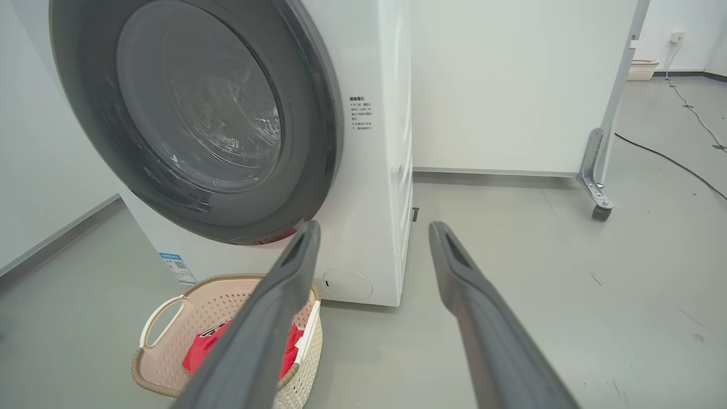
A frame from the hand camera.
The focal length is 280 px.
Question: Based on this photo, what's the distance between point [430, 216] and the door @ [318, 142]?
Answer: approximately 24 inches

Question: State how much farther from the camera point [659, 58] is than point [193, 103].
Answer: approximately 68 inches

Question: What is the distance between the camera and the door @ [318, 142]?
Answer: approximately 14 inches

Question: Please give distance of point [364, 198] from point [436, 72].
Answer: approximately 24 inches

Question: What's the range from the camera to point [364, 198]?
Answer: approximately 18 inches

